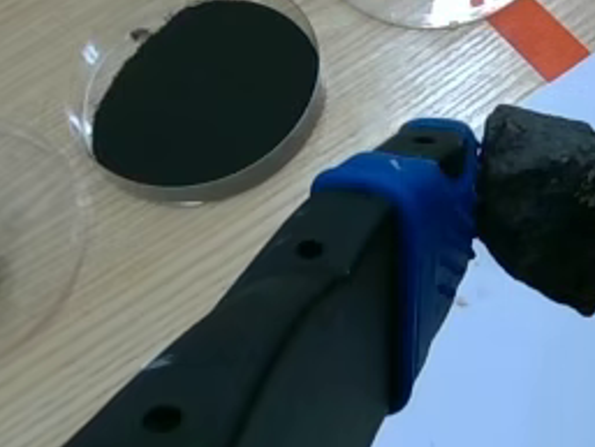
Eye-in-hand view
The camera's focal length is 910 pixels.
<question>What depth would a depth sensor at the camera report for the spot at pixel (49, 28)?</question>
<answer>Roughly 34.4 cm.</answer>
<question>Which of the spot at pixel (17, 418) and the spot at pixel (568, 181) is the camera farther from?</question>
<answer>The spot at pixel (17, 418).</answer>
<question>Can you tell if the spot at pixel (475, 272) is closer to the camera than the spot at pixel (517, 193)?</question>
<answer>No.</answer>
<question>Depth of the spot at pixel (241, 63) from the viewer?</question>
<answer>Roughly 31.6 cm.</answer>
